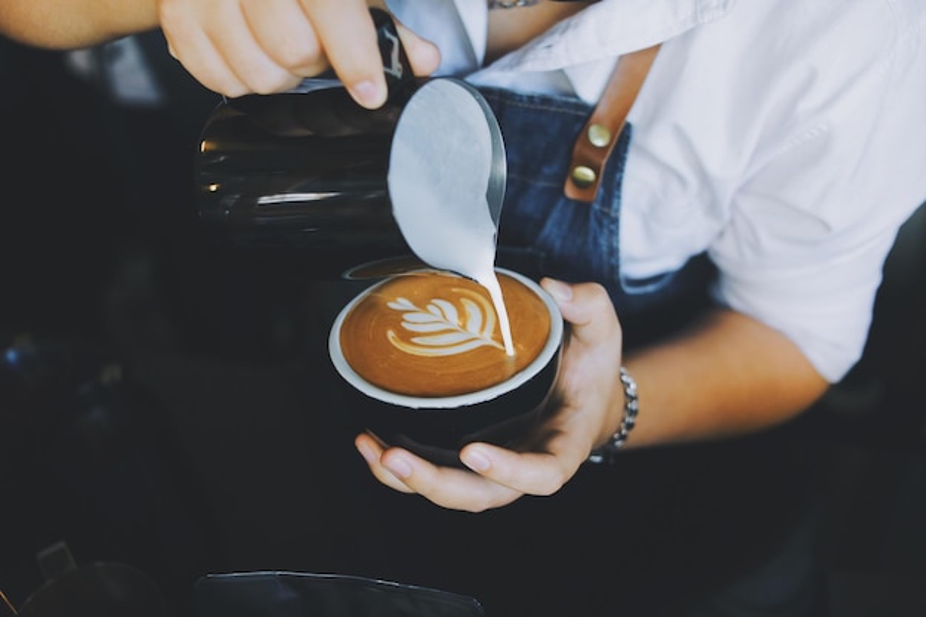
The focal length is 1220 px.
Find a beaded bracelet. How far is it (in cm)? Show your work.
Position in the image: (623, 426)
Edge pixels: (605, 462), (635, 382)
Size in pixels = √((635 − 605)² + (462 − 382)²) = 85 px
Physical size ≈ 4.2 cm
Depth = focal length × physical size ÷ size in pixels = 1220 × 4.2 ÷ 85 = 60.3 cm
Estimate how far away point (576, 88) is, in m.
0.584
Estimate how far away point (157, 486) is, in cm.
57.7
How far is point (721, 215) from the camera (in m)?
0.606
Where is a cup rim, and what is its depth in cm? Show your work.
Position in the image: (453, 398)
Edge pixels: (335, 366), (559, 342)
Size in pixels = √((559 − 335)² + (366 − 342)²) = 225 px
Physical size ≈ 9.3 cm
Depth = focal length × physical size ÷ size in pixels = 1220 × 9.3 ÷ 225 = 50.4 cm
